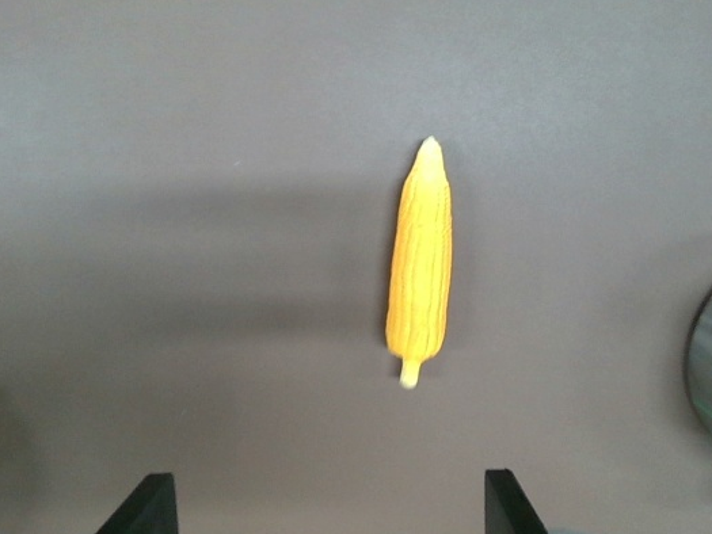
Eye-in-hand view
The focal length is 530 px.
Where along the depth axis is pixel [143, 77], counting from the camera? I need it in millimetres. About 429 mm.
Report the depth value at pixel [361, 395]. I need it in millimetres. I'd estimate 485 mm.
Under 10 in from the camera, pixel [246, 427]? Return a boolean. False
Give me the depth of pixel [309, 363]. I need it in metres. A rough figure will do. Somewhere near 0.48 m.
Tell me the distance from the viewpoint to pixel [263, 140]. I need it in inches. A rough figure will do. It's roughly 17 in from the lens.
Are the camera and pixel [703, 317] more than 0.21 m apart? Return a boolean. True
